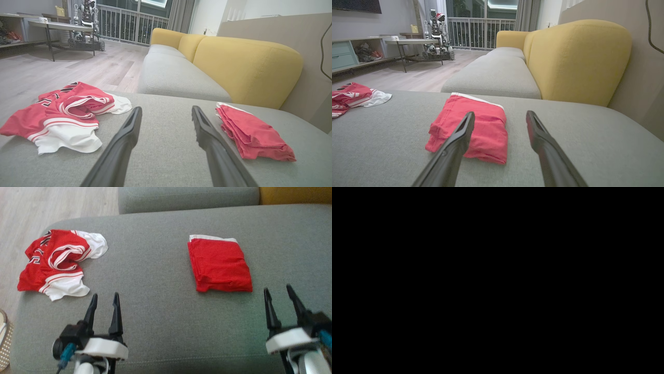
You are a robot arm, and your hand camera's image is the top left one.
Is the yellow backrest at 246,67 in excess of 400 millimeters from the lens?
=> yep
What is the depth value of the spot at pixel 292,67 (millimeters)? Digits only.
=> 664
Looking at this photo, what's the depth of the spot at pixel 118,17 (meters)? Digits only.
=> 3.544
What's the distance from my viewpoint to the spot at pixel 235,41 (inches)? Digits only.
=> 37.3
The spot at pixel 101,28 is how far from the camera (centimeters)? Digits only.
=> 362.2
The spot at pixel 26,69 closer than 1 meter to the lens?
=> nope
